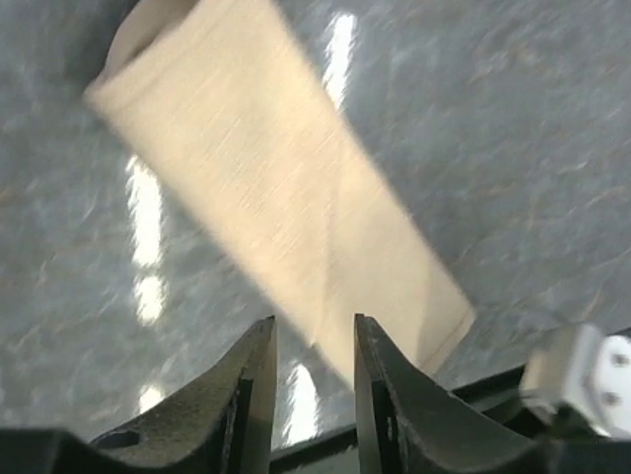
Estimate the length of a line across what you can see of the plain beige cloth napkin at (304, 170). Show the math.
Physical size ≈ 8.4 cm
Edges: (209, 230), (356, 138)
Size in pixels = √((356 − 209)² + (230 − 138)²) = 173 px
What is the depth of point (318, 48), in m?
0.273
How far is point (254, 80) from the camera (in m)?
0.234
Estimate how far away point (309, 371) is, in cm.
35.9
